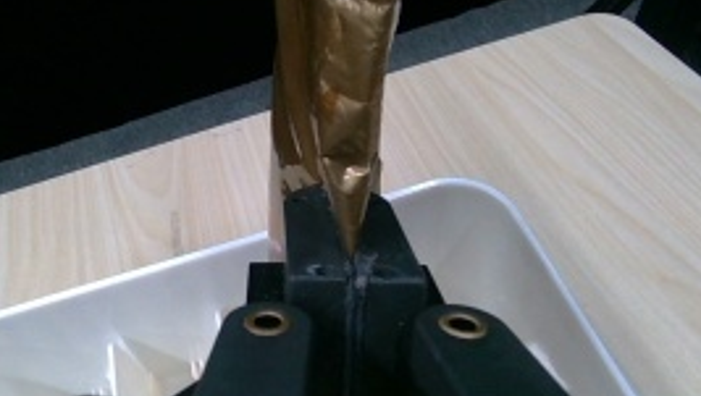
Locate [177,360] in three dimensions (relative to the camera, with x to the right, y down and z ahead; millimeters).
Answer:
(-81, 76, 260)

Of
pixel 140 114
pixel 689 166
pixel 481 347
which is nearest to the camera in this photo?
pixel 481 347

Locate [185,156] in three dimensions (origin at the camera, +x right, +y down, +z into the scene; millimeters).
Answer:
(-113, -29, 376)

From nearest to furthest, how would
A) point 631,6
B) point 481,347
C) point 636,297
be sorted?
point 481,347
point 636,297
point 631,6

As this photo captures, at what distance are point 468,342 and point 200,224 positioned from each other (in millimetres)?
291

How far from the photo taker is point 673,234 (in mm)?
320

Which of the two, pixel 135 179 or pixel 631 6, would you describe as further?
pixel 631 6

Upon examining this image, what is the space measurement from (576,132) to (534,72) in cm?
5.9

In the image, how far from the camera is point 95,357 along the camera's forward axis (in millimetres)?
241

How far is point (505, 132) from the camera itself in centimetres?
37.3

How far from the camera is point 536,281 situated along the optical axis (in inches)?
8.66

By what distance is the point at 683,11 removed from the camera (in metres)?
1.22

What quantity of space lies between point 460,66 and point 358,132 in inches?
13.90

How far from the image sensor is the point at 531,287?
8.86 inches

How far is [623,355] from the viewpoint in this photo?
0.28m

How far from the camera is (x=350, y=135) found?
0.262 feet

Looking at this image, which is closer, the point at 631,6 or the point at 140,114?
the point at 140,114

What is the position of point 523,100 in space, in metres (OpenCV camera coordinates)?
(0.111, -0.064, 0.388)

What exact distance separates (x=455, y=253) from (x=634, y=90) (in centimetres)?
20.7

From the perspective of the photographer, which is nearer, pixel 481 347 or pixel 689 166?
pixel 481 347

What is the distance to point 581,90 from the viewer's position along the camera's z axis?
15.37 inches

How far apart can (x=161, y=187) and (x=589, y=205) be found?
255mm

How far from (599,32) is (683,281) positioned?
199 mm
